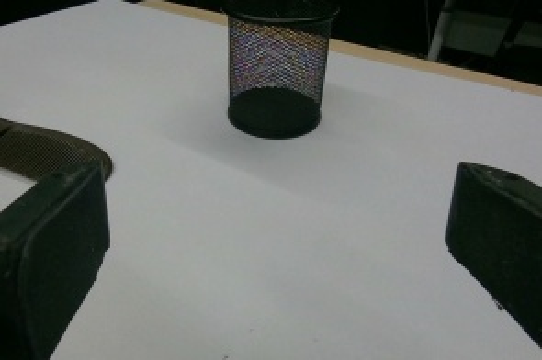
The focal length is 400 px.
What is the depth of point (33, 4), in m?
1.302
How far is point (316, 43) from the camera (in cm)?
29.1
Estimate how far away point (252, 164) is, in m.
0.304
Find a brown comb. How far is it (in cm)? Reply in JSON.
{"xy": [32, 149], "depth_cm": 30.3}
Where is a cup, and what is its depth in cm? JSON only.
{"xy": [276, 101], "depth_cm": 31.1}
